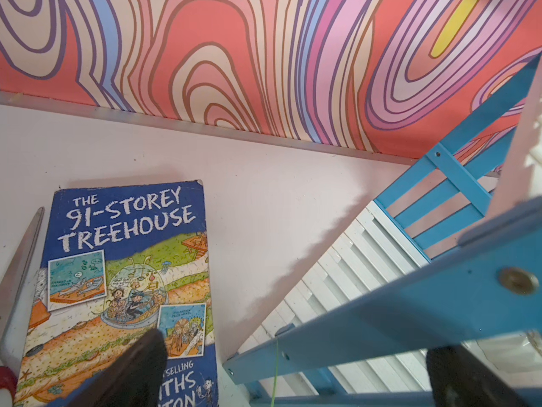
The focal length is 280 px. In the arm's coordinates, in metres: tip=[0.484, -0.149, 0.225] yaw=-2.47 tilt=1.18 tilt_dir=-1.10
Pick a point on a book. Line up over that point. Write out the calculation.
Book: pixel (122, 286)
Going straight down, the gripper lands at: (199, 390)
Gap right in the picture ≈ -0.075 m
Gap up in the picture ≈ 0.067 m
Picture right, in the arm's axes = (cos(yaw), sin(yaw)) = (cos(-2.47), sin(-2.47)) = (-0.783, -0.622)
Picture up, in the arm's axes = (-sin(yaw), cos(yaw)) = (0.622, -0.783)
Move = gap right × picture right + gap up × picture up = -0.075 × (-0.783, -0.622) + 0.067 × (0.622, -0.783) = (0.100, -0.006) m
New position = tip + move = (0.484, -0.149) + (0.100, -0.006) = (0.584, -0.155) m
Length of the move = √(0.100² + (-0.006)²) = 0.100 m
Lined up already (within 0.02 m)? 0.100 ≥ 0.02, so no
